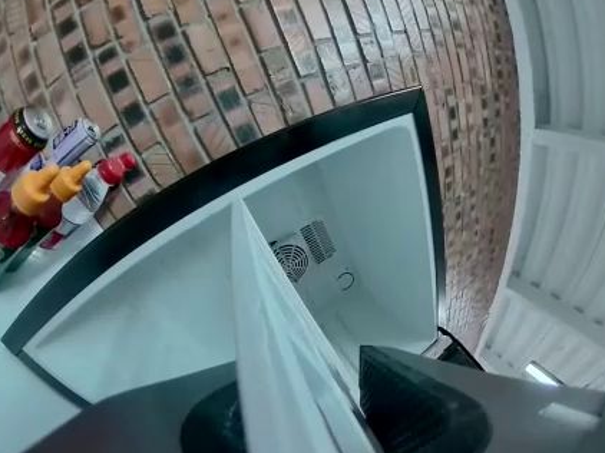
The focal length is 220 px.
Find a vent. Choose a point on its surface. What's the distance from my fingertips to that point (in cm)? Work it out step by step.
Where the fingertips would meet: at (343, 346), depth ≈ 11.0 cm
Vent: at (321, 248), depth ≈ 42.7 cm
Ahead = object depth - fingertip depth = 42.7 - 11.0 = 31.7 cm
Right of the fingertips ≈ -2.2 cm
Down from the fingertips ≈ -5.0 cm
Distance = √(ahead² + right² + down²) = √(31.7² + (-2.2)² + (-5.0)²) = 32.2 cm
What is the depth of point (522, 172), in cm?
105.4
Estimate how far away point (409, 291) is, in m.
0.342
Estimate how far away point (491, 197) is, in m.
0.950
